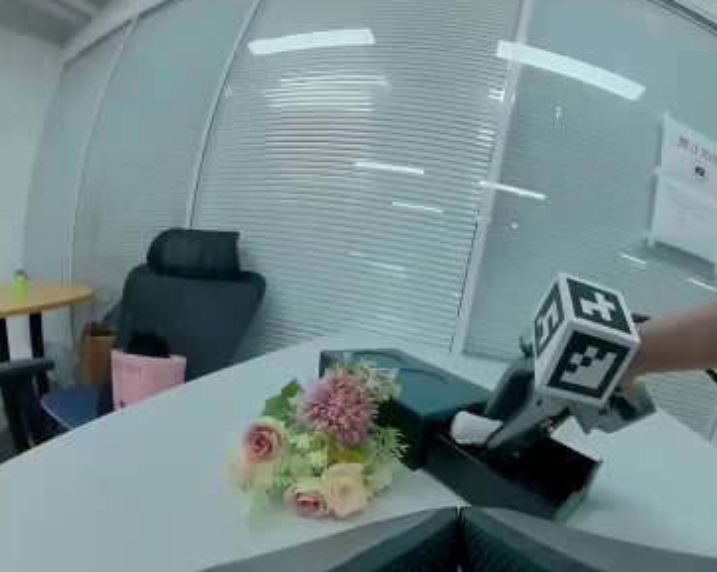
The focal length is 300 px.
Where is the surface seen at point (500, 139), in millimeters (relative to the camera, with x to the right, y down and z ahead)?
(403, -480, 861)

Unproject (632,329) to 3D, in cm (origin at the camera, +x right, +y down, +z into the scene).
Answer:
(20.0, 2.1, 16.1)

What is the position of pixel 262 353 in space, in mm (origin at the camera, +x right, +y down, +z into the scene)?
(-369, 240, 1151)

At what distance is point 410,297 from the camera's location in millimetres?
957

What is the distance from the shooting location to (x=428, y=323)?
935 millimetres

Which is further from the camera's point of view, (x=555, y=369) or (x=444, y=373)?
(x=444, y=373)

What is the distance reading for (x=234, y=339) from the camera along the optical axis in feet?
3.270

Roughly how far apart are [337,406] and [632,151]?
1165 mm

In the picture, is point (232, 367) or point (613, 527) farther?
point (232, 367)

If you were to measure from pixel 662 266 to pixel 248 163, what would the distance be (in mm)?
1513

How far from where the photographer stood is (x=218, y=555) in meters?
0.164

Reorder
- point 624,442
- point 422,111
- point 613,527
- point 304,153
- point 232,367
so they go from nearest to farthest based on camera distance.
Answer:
point 613,527, point 624,442, point 232,367, point 422,111, point 304,153

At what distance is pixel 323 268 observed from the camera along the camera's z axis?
3.491ft

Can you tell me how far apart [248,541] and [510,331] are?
87.8 centimetres

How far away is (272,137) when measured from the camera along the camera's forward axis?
3.789 ft

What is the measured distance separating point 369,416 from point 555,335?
0.567ft

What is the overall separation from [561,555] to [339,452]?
0.721 feet

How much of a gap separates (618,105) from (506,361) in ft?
3.218

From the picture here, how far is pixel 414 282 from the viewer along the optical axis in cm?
95.4

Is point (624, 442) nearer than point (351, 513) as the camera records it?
No

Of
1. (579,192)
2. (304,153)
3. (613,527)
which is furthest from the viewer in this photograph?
(304,153)

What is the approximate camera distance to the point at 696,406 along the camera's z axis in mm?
579

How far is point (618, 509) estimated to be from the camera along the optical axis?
0.584ft
